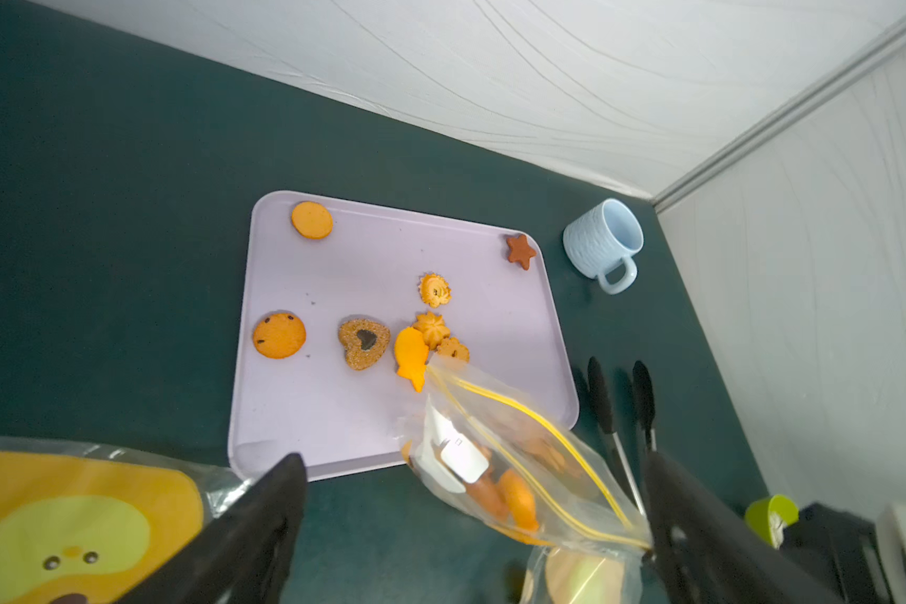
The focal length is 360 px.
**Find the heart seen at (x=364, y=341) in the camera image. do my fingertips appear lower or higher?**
lower

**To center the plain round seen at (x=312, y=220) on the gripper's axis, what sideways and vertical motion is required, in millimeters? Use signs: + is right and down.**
(-175, 35)

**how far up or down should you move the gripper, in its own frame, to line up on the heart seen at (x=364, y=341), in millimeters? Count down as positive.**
129

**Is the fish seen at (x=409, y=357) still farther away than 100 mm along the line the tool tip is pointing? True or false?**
true

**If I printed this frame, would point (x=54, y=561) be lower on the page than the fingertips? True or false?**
true

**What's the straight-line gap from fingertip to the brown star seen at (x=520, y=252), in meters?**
0.432

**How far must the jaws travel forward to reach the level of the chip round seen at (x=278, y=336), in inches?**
8.0

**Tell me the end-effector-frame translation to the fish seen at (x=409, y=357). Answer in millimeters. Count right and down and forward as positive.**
(-67, 150, 233)

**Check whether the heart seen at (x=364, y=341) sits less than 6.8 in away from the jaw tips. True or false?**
false

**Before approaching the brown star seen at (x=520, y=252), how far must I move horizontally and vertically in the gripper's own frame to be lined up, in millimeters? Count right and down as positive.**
(67, 114)

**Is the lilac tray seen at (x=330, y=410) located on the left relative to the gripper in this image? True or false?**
true

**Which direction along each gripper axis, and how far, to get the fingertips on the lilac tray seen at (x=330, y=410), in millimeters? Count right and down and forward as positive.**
(-131, 161, 176)

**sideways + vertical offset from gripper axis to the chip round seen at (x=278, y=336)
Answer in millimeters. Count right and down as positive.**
(-178, 103)

